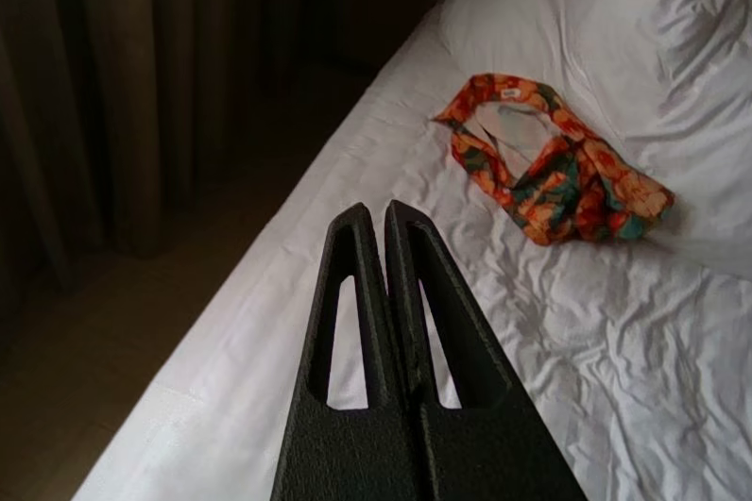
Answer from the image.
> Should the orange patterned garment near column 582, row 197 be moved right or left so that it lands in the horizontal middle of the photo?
left
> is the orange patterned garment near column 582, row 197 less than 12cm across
No.
